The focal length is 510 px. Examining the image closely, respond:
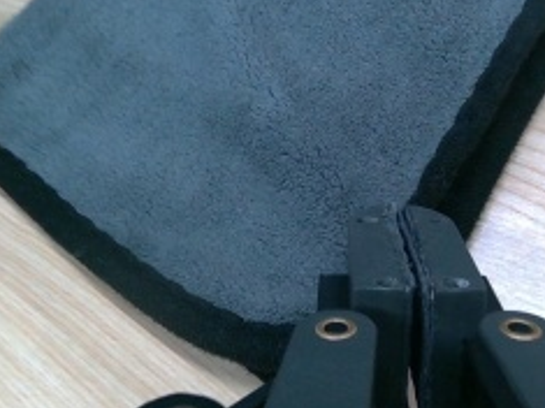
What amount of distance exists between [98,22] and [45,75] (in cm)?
2.8

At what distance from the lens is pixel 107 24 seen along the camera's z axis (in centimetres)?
20.0

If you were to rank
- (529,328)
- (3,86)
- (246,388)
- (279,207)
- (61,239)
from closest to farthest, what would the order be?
(529,328) < (246,388) < (279,207) < (61,239) < (3,86)

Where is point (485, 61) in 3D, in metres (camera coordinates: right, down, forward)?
(0.052, -0.035, 0.117)

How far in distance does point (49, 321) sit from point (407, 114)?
0.372 feet

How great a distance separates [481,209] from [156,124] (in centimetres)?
10.6

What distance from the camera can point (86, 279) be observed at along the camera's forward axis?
0.15m

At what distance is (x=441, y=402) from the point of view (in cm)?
7.2

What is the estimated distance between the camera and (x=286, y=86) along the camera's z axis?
0.15 m

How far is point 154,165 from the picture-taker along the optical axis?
0.16 meters

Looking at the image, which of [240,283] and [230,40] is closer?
[240,283]

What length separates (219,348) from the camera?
4.18 inches

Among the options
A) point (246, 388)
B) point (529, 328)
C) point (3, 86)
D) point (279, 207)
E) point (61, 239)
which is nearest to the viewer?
point (529, 328)

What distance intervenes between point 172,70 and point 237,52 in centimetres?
2.4

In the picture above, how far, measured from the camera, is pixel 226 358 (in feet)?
0.34

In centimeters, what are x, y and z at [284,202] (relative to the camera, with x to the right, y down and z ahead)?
(0.3, 0.0, 12.1)

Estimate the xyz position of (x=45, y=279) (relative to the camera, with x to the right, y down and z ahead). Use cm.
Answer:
(-6.6, 2.2, 16.1)

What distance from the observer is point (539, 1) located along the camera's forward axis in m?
0.12

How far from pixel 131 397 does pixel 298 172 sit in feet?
0.23

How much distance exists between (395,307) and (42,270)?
0.404 ft

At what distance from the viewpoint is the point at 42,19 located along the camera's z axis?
0.707 ft

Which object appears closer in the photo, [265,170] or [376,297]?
[376,297]

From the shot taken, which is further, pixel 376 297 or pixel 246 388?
pixel 246 388
